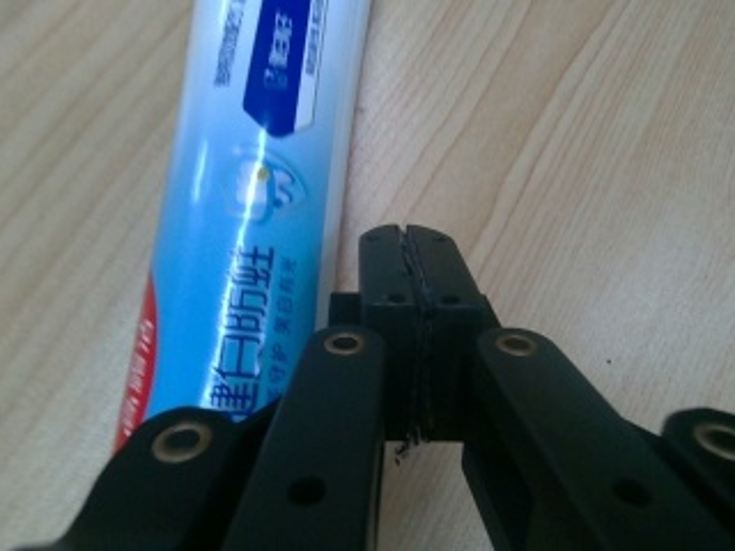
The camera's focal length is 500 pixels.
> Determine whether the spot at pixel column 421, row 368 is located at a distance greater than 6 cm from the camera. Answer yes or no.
Yes
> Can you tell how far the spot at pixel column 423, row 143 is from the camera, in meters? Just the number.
0.139
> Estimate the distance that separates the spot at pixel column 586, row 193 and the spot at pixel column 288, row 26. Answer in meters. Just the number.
0.091
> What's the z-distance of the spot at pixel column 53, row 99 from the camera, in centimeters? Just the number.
13.3
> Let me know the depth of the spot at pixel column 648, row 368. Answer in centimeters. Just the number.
12.9
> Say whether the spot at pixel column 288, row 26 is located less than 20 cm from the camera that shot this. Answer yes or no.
Yes
